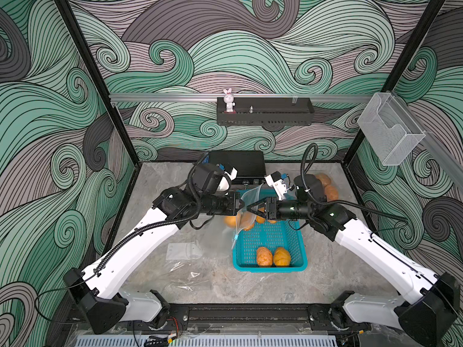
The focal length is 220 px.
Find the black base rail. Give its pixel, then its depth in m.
(177, 314), 0.761 m
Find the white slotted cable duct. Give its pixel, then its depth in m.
(152, 341), 0.732 m
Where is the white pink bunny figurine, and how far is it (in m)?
(228, 98), 0.905 m
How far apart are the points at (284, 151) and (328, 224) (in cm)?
75.5
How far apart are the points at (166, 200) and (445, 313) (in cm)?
55.7
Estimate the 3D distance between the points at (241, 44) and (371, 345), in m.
1.120
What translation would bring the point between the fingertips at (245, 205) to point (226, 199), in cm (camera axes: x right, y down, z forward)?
-5.5, -2.7, -8.8
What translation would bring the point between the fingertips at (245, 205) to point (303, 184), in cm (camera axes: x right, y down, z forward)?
13.7, -6.8, -13.8
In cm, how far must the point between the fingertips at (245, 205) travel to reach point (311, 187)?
21.8
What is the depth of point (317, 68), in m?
0.888
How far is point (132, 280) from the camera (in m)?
0.835
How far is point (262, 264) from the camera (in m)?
0.825
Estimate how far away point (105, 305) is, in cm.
38.8
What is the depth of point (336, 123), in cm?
109.6
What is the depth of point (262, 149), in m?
1.228
